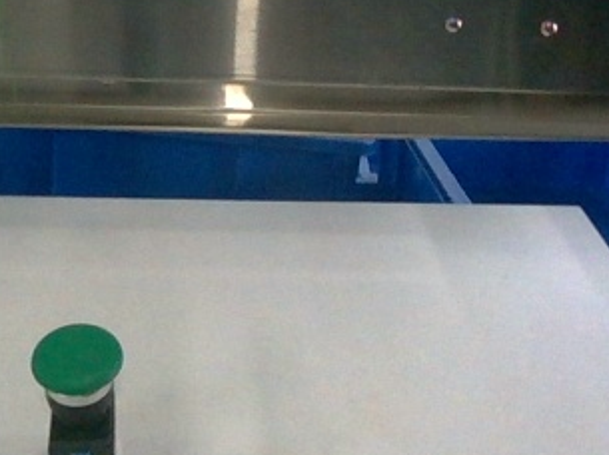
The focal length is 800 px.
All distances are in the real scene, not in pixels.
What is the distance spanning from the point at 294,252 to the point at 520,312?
14.2 centimetres

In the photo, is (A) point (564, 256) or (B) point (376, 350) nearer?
(B) point (376, 350)

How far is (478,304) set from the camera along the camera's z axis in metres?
0.510

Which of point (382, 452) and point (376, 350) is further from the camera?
point (376, 350)

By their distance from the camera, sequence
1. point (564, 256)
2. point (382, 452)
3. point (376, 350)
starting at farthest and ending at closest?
point (564, 256) → point (376, 350) → point (382, 452)

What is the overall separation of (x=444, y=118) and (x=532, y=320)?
13.2 centimetres

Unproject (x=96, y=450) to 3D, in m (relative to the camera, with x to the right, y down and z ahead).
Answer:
(-0.090, 0.095, 0.346)

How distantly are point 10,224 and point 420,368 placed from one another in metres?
0.274

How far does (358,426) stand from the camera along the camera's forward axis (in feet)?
1.382

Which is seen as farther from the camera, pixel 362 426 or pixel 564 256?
pixel 564 256

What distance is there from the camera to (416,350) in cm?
47.0

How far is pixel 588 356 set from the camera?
483mm

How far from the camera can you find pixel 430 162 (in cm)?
80.5

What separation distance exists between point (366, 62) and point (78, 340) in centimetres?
24.0

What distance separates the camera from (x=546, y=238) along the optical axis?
575 mm

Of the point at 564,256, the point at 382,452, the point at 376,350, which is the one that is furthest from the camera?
the point at 564,256

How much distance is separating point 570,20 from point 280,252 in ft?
0.737

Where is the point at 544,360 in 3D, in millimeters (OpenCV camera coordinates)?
(134, 74, 477)

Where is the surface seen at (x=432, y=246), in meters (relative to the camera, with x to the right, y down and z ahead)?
(0.084, 0.011, 0.553)

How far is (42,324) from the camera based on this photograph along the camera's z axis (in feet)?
1.467

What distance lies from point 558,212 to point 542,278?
0.084 metres

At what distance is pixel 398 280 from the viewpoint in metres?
0.518

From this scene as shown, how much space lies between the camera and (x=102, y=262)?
49.6cm
